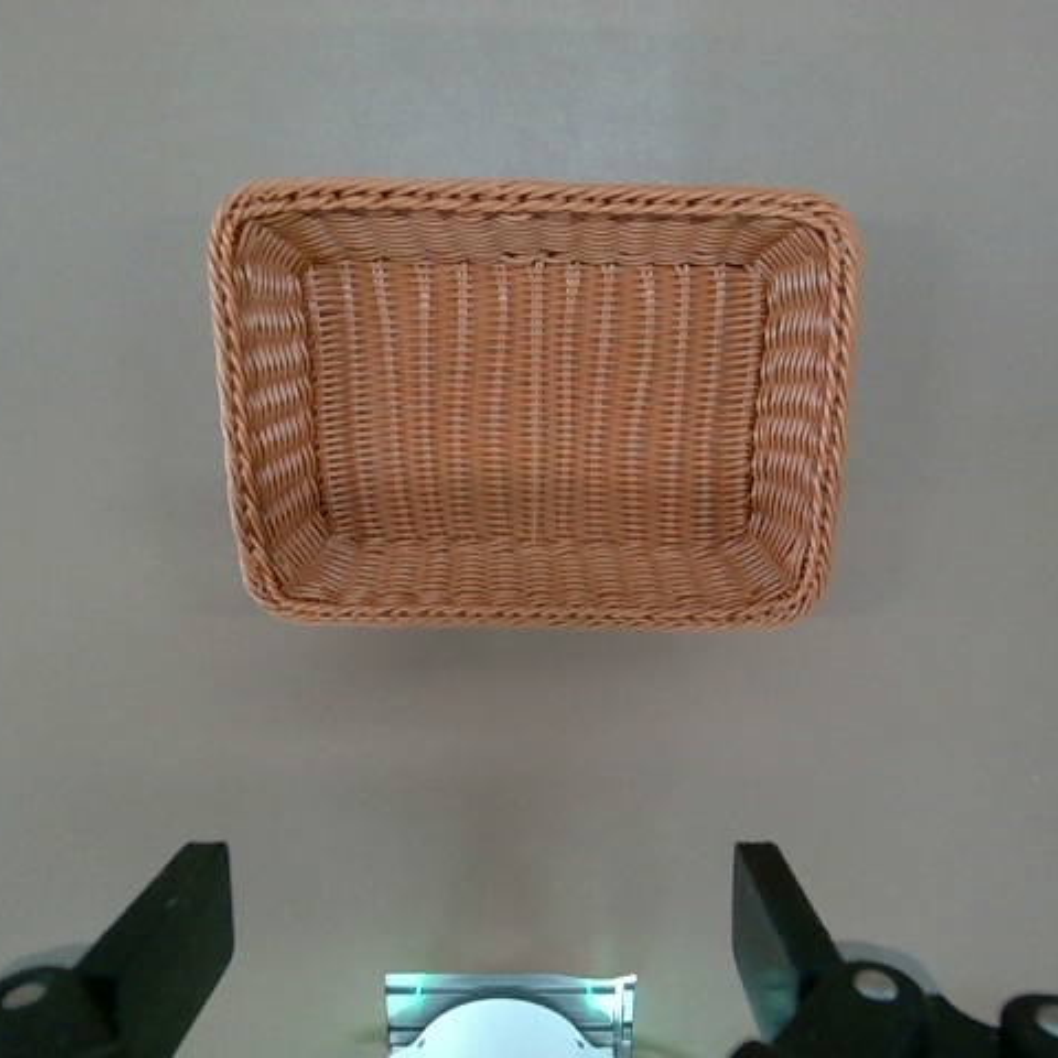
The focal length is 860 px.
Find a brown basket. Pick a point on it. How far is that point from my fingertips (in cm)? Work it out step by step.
Where the fingertips would meet: at (484, 861), depth ≈ 16.4 cm
Brown basket: at (519, 402), depth ≈ 52.3 cm
Forward = object depth - fingertip depth = 52.3 - 16.4 = 35.9 cm
Right of the fingertips ≈ -0.1 cm
Down from the fingertips ≈ -14.6 cm
Distance = √(forward² + right² + down²) = √(35.9² + (-0.1)² + (-14.6)²) = 38.8 cm
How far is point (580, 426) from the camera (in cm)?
52.9
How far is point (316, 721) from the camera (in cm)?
58.7
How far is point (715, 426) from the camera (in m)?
0.530
